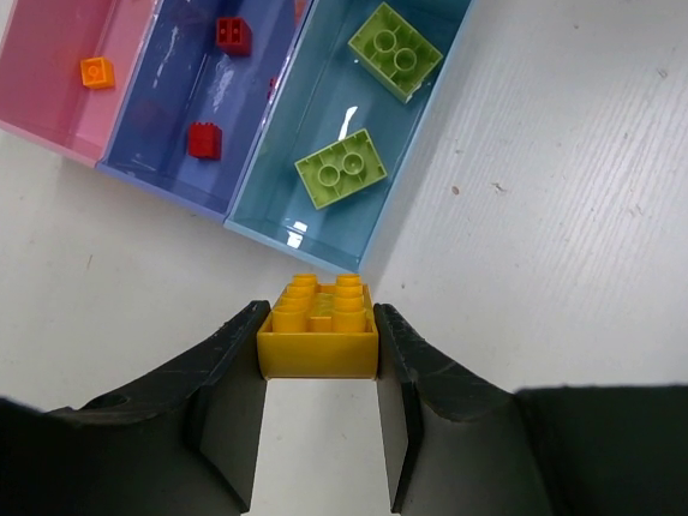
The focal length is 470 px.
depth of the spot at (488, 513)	45 millimeters
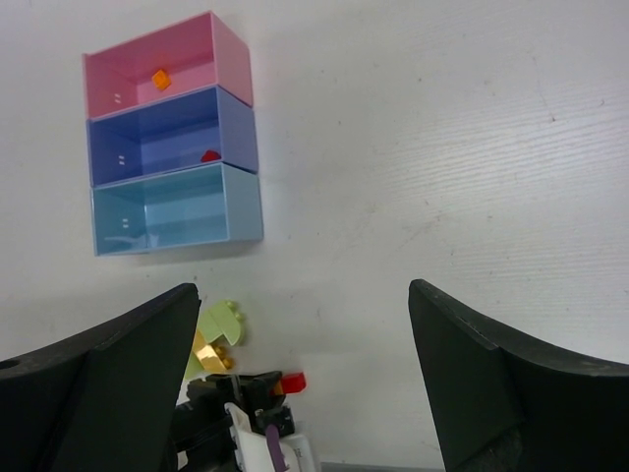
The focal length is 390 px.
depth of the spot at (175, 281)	466 millimeters
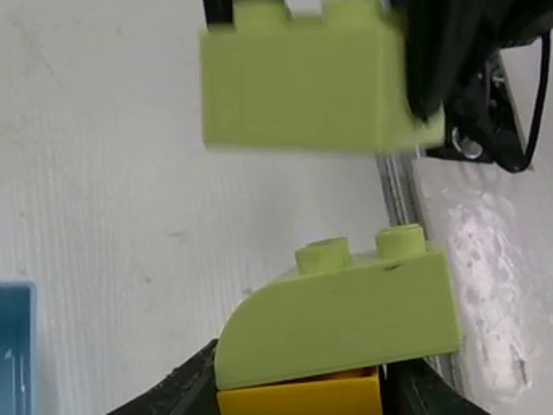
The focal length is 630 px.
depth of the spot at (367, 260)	118 millimeters
